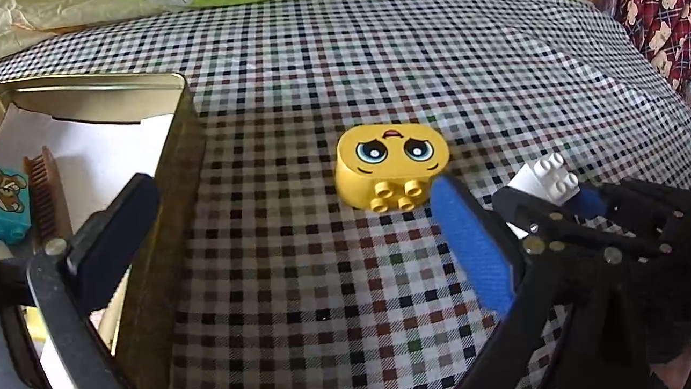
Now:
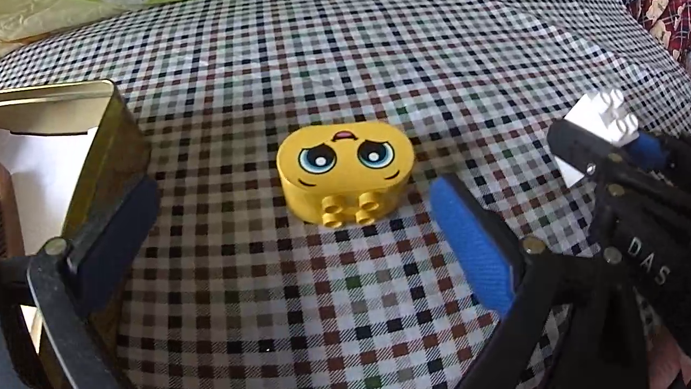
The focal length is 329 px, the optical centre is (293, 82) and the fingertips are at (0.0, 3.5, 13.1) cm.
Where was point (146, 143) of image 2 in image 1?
[202, 135]
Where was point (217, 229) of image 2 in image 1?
[275, 213]
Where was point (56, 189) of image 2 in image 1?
[108, 176]
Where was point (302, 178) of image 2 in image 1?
[360, 166]
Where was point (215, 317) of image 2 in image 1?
[275, 291]
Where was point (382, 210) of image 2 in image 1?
[421, 197]
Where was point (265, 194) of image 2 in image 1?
[318, 183]
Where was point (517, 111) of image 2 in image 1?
[527, 124]
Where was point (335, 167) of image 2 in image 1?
[386, 159]
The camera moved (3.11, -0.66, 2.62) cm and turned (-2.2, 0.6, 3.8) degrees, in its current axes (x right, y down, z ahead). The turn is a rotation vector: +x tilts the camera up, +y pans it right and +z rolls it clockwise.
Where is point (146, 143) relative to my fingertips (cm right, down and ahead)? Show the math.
Match in image 1: (202, 135)
Lens distortion: too large to triangulate
Depth ≈ 18.8 cm
Right of the camera ≈ -9.2 cm
Down from the camera ≈ 3.8 cm
Offset = (right, down, depth) - fingertips = (-9.2, 3.8, 18.8) - (0.0, 3.5, 13.1) = (-9.2, 0.3, 5.7) cm
Between the fingers? no
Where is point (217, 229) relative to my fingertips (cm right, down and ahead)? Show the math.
Match in image 1: (275, 213)
Lens distortion: too large to triangulate
Depth ≈ 15.1 cm
Right of the camera ≈ -3.8 cm
Down from the camera ≈ 7.4 cm
Offset = (right, down, depth) - fingertips = (-3.8, 7.4, 15.1) - (0.0, 3.5, 13.1) = (-3.8, 3.9, 2.0) cm
Between the fingers? no
